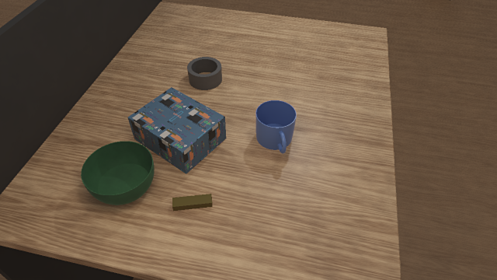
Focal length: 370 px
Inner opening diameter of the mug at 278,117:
3.8 inches
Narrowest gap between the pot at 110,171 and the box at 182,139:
1.3 inches
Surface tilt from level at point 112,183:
0 degrees
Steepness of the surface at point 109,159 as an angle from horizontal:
70 degrees
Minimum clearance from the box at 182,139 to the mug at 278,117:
2.9 inches
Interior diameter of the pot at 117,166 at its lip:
5.8 inches
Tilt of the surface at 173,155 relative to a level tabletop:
90 degrees
